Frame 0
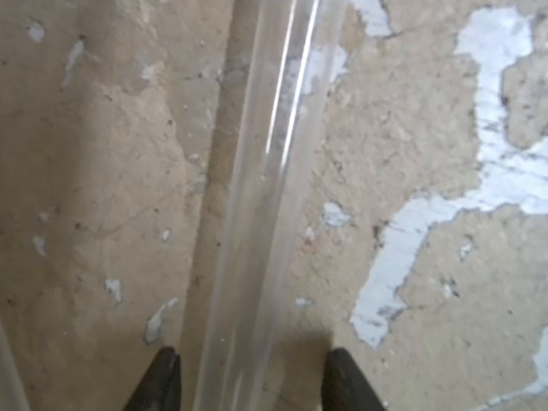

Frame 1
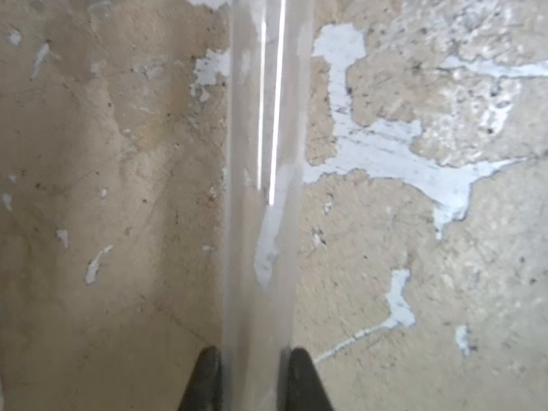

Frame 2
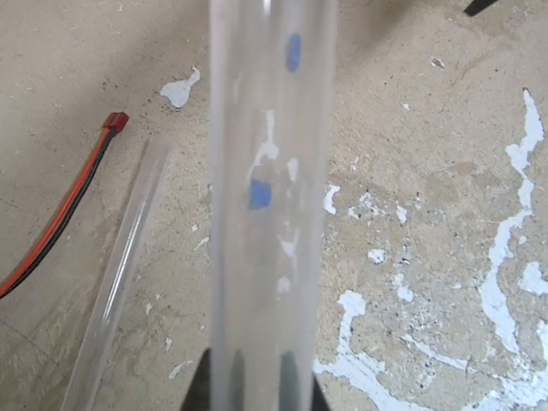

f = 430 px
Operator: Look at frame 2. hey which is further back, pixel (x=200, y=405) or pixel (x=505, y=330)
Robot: Pixel (x=505, y=330) is farther.
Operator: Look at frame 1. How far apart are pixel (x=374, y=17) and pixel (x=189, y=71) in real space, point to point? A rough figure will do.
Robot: Estimated: 5 cm.
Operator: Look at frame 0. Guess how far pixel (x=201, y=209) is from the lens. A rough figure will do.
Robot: About 10 cm.
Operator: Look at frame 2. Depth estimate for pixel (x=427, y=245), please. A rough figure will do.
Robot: It's about 24 cm away.
